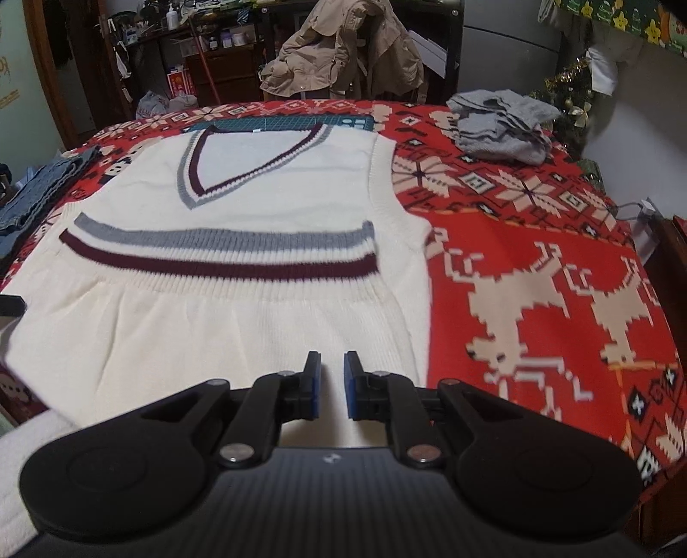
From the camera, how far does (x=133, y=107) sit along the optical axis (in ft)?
5.717

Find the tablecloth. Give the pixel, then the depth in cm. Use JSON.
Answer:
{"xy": [537, 266], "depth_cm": 22.1}

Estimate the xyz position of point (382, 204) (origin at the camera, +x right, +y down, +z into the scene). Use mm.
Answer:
(45, -67, 267)

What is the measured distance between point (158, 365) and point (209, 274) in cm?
7.5

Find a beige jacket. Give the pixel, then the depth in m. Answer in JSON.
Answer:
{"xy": [344, 56], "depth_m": 0.854}

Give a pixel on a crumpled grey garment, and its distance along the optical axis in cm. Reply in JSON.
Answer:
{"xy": [503, 125], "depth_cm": 31.8}

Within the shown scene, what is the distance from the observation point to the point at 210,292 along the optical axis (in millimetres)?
208

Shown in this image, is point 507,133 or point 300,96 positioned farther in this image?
point 300,96

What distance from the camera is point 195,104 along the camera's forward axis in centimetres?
172.9

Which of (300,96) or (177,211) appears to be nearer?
(177,211)

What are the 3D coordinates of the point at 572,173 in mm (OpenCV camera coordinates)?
(332, -149, 324)

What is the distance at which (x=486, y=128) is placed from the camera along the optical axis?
33.0 cm

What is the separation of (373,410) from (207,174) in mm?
321

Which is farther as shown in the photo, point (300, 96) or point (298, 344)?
point (300, 96)

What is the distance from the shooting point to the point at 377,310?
0.629 feet

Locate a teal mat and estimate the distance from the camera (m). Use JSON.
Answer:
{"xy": [301, 122], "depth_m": 0.424}

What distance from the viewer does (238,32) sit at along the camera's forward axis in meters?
1.397

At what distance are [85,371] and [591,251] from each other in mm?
436

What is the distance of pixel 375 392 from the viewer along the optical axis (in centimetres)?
9.8

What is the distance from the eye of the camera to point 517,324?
18.6 centimetres

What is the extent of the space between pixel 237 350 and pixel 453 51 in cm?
162.6
